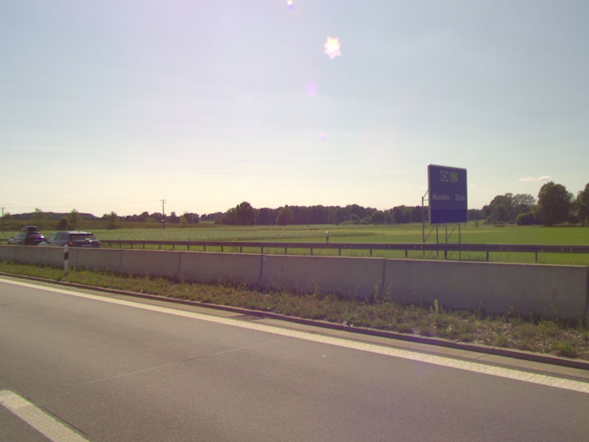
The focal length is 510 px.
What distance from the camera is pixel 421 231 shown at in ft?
77.3

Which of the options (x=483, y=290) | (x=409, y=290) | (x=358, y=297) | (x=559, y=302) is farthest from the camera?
(x=358, y=297)

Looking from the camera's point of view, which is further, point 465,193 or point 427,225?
point 465,193

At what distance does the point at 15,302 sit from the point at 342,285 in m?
7.56

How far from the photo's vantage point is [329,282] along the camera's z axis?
1004 cm

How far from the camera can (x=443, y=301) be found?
806cm

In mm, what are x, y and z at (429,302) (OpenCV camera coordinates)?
(2243, 1315, 8201)

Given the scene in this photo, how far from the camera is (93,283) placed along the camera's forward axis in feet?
50.5

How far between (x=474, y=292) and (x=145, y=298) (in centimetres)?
790

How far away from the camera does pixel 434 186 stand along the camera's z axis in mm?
22889

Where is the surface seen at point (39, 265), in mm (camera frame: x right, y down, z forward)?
(-10272, 1743, 21582)

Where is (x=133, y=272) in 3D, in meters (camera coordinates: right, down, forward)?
(-4.81, 1.52, 15.77)

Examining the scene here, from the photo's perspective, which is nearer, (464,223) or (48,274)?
(48,274)

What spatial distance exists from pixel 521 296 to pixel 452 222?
1733cm

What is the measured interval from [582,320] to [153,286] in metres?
10.4

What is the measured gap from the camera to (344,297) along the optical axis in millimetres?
9468

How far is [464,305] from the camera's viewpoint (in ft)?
25.3

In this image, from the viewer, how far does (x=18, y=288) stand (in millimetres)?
15112

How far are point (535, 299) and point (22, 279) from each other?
17722mm

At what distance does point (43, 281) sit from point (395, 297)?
13.3 metres

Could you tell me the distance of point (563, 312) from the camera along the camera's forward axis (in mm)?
6666

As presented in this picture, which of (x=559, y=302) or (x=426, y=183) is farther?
(x=426, y=183)

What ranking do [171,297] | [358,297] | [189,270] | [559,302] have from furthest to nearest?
[189,270] → [171,297] → [358,297] → [559,302]
